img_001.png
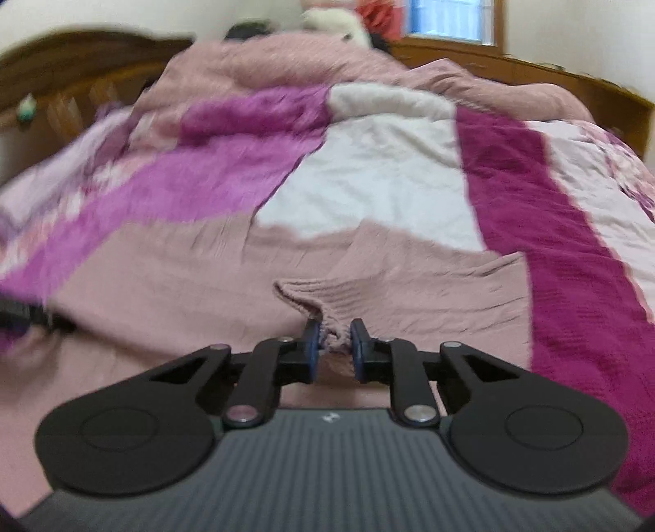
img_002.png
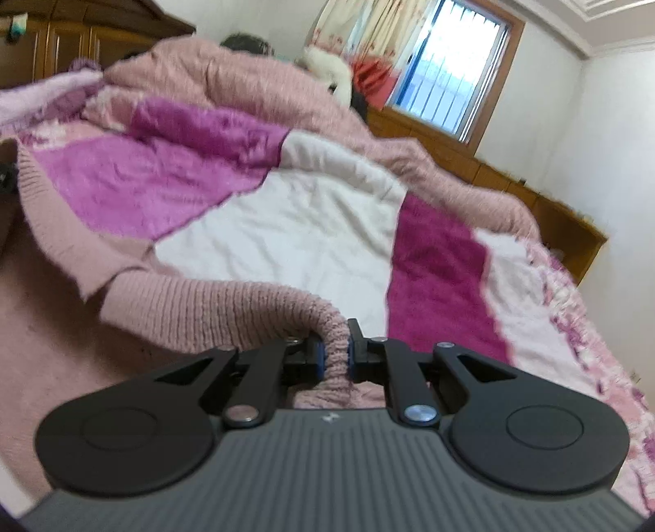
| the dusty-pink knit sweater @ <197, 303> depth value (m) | 0.13 |
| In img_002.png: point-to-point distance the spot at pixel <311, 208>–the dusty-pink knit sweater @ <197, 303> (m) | 0.41 |
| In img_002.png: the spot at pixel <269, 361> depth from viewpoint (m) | 0.08 |
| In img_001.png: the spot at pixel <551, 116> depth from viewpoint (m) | 0.61 |
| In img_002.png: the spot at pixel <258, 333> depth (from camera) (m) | 0.13 |
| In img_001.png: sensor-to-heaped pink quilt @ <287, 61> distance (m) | 0.73 |
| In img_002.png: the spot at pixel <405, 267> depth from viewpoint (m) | 0.49 |
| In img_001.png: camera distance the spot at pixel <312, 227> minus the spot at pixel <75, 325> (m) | 0.14 |
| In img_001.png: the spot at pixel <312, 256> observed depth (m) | 0.30 |
